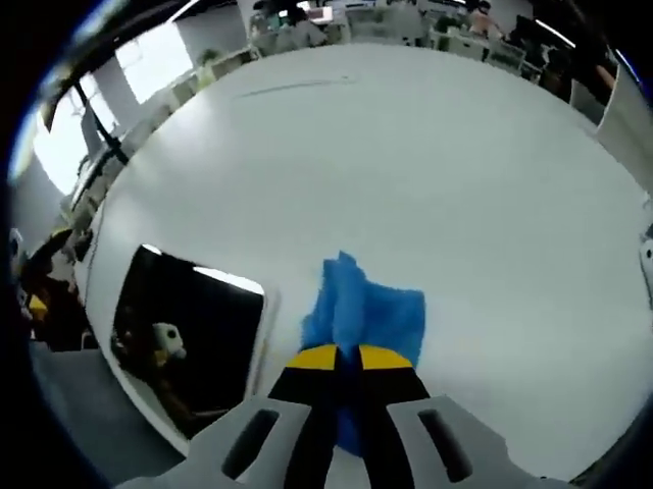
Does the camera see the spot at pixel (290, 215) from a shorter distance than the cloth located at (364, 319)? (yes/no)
no
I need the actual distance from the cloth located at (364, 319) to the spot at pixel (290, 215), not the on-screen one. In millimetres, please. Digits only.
109
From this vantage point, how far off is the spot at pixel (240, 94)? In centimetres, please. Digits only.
40
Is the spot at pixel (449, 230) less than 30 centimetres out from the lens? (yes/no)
yes
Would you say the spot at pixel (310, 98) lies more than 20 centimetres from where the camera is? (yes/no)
yes
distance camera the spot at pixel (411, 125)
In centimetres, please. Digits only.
22
